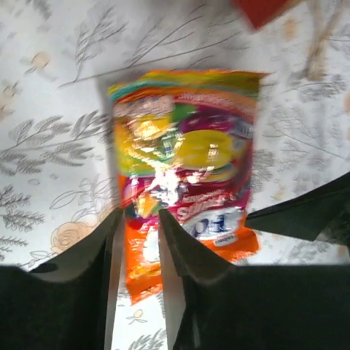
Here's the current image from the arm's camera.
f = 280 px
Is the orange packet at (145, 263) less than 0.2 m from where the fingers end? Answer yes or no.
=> Yes.
